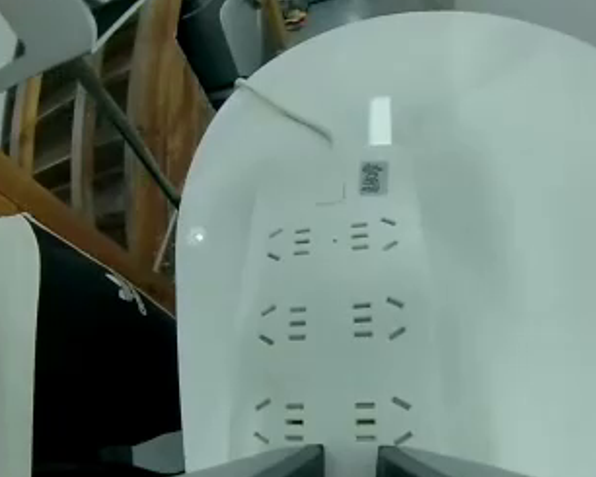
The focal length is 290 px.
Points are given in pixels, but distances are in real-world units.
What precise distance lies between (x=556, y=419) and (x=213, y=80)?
65.43 inches

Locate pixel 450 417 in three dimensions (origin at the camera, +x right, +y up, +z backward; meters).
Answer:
(0.069, -0.081, -0.105)

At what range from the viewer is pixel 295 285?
0.141 meters

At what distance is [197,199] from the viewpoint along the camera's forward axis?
0.223 m

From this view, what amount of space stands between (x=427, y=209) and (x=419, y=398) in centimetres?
11.1

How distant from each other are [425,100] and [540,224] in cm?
13.7

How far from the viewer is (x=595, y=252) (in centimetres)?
12.2

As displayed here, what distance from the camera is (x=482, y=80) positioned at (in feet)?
0.732

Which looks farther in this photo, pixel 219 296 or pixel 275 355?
pixel 219 296

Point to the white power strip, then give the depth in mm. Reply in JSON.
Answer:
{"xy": [328, 302], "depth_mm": 133}

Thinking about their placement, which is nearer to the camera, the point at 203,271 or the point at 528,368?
the point at 528,368

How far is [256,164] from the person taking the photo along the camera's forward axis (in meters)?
0.225

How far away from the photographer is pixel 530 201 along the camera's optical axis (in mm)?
151

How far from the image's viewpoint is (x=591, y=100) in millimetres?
186

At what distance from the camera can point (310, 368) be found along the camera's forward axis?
4.72 inches

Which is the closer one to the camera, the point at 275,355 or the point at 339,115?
the point at 275,355

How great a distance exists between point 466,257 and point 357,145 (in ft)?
0.369

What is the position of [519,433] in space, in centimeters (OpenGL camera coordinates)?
(10.1, -8.7, -9.1)
